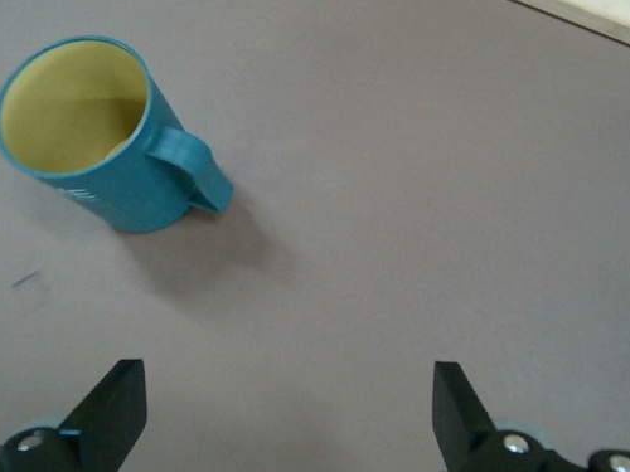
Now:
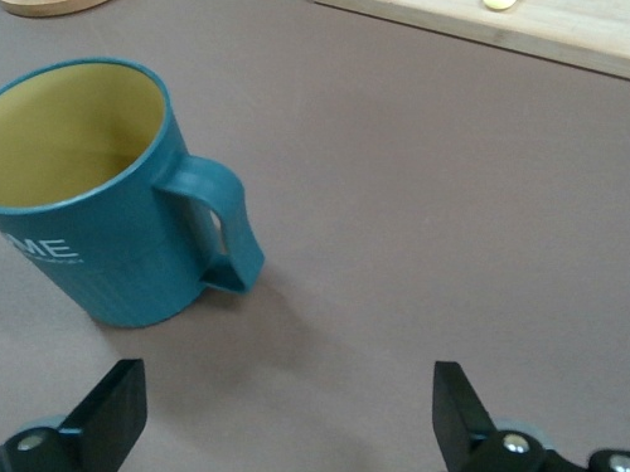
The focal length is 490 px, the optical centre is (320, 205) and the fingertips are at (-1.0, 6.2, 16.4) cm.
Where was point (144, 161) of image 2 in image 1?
[135, 137]
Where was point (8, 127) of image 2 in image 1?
[31, 93]
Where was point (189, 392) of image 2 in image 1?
[182, 280]
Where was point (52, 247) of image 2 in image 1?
[77, 193]
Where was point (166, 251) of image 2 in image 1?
[158, 188]
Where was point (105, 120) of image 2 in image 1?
[104, 76]
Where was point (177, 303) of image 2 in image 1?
[170, 217]
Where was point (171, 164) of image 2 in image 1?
[155, 134]
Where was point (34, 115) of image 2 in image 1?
[50, 79]
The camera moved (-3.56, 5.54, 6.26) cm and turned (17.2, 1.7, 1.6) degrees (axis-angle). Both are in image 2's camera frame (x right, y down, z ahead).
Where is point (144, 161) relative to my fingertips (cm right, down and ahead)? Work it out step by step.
Match in image 1: (135, 137)
Lens distortion: small
Without the rotation = (135, 137) rotated by (-17.2, -1.7, -1.6) degrees = (117, 291)
Disparity in y = 291 - 161 = 130 px
Pixels from centre = 291 - 205 = 86 px
Depth = (focal length * move down - pixels from centre * move ahead) / disparity = (490 * 5.54 - 86 * 6.26) / 130 = (2714.6 - 538.36) / 130 = 2176.24 / 130 = 16.7 cm
Right of the camera = (x - centre x) * depth / focal length = (144 - 320) * 16.7 / 490 = -6.0 cm
Down from the camera = (y - centre y) * depth / focal length = (161 - 205) * 16.7 / 490 = -1.5 cm
From the fingertips = (right, down, depth) - fingertips = (-6.0, -1.5, 16.7) - (-1.0, 6.2, 16.4) = (-5.0, -7.7, 0.3) cm
If I closed now, would that point be between the fingertips? no
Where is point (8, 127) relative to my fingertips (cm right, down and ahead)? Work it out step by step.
Match in image 1: (31, 93)
Lens distortion: small
Without the rotation = (31, 93) rotated by (-17.2, -1.7, -1.6) degrees = (16, 250)
Disparity in y = 250 - 127 = 123 px
Pixels from centre = 250 - 205 = 45 px
Depth = (focal length * move down - pixels from centre * move ahead) / disparity = (490 * 5.54 - 45 * 6.26) / 123 = (2714.6 - 281.7) / 123 = 2432.9 / 123 = 19.8 cm
Right of the camera: about -12.8 cm
Down from the camera: about -3.2 cm
From the fingertips = (right, down, depth) - fingertips = (-12.8, -3.2, 19.8) - (-1.0, 6.2, 16.4) = (-11.8, -9.4, 3.4) cm
If I closed now, would that point be between the fingertips? no
